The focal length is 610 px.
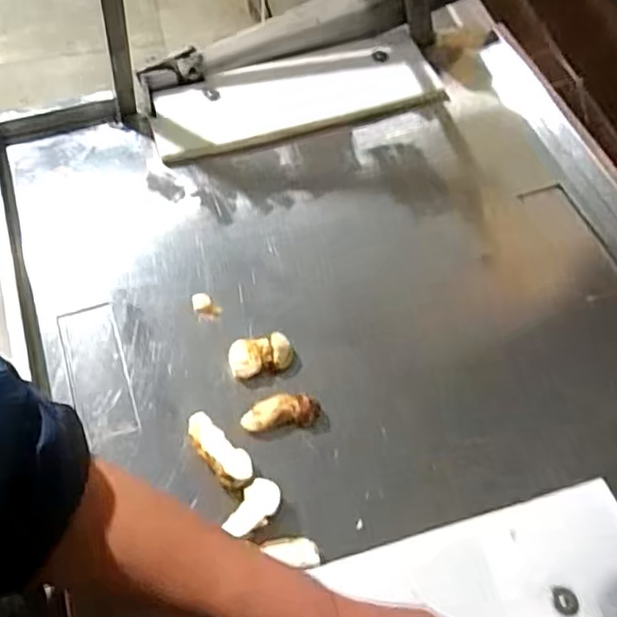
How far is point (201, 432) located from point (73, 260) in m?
0.21

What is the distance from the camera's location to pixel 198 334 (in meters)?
0.55

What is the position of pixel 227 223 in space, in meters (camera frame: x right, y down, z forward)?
(-0.085, -0.087, 0.606)

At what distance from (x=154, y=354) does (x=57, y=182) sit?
0.23m

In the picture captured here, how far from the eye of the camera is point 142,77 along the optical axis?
2.071 ft

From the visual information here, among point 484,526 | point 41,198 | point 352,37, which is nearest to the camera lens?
point 484,526

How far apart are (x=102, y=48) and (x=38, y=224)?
134.7 cm

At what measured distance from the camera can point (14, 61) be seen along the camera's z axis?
1.63m

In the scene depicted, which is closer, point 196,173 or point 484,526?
point 484,526

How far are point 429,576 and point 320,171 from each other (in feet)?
1.25

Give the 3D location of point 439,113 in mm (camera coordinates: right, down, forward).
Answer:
(134, -215, 699)

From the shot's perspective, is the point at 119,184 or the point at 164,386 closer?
the point at 164,386

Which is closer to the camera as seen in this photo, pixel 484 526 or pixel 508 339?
pixel 484 526

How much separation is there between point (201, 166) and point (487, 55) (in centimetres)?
36.2

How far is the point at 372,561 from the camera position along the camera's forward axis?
0.49 metres

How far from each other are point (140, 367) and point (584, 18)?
147.4cm

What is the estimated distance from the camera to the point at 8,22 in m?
1.74

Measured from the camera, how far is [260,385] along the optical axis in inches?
21.27

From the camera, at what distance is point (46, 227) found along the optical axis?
0.58 metres

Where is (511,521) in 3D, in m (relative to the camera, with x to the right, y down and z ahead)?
(0.141, 0.154, 0.516)

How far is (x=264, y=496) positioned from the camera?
1.580 ft

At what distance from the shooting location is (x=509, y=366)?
61.4 cm

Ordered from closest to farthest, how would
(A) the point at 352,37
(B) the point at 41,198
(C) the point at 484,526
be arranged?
(C) the point at 484,526, (B) the point at 41,198, (A) the point at 352,37
